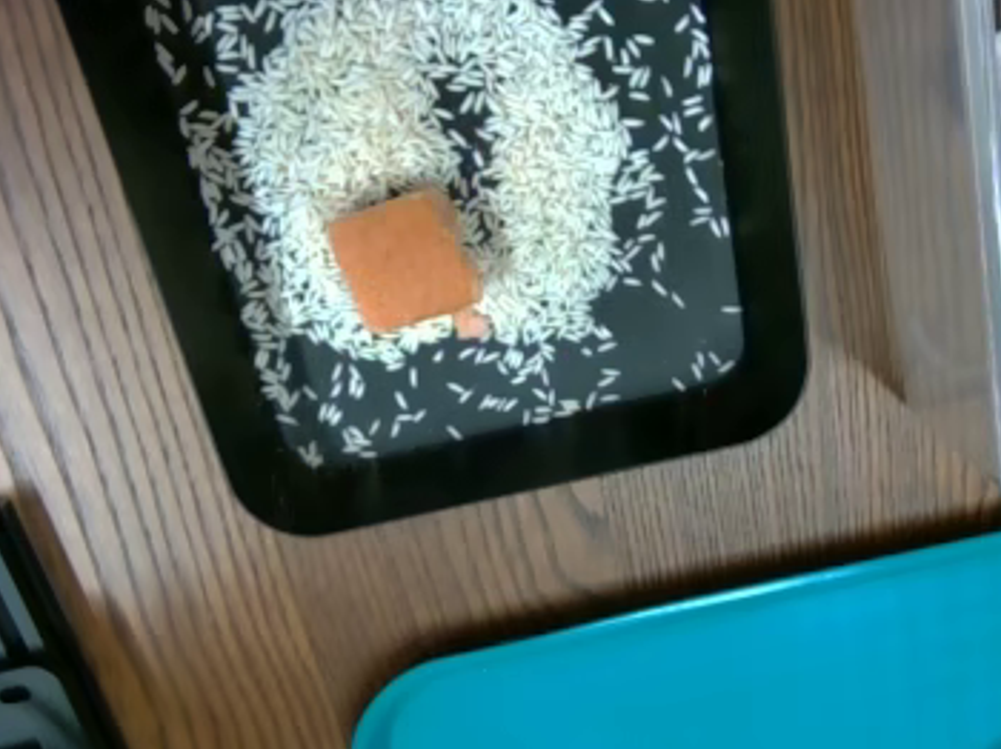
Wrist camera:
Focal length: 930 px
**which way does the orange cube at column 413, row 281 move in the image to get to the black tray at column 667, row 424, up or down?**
down

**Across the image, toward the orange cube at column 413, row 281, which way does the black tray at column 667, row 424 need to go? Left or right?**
left

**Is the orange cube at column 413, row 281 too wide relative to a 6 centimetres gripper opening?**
no

